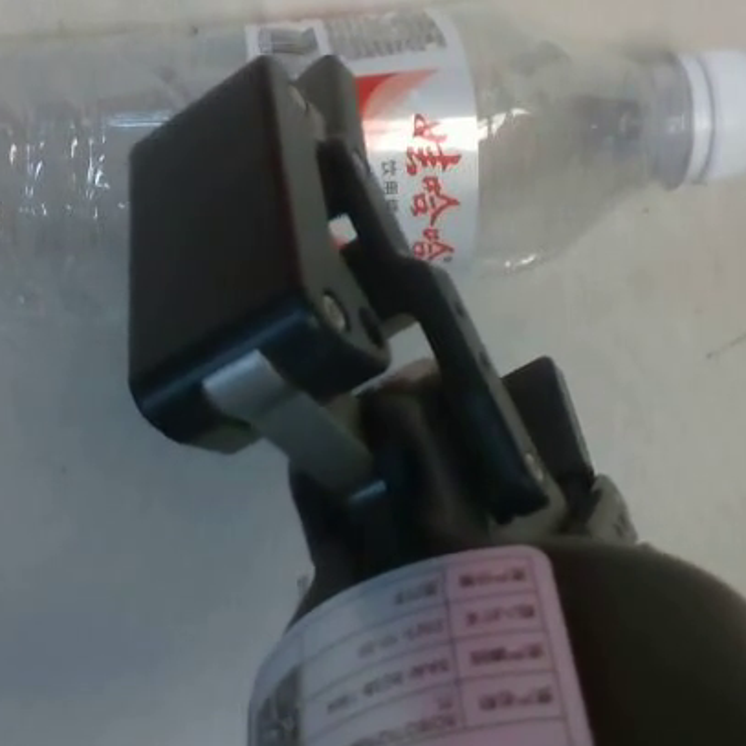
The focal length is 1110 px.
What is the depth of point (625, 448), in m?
0.387
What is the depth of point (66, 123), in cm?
24.3
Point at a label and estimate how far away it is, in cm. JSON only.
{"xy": [402, 55], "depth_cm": 24.6}
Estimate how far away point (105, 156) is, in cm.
24.5
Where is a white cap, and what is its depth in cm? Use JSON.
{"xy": [728, 94], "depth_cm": 26.2}
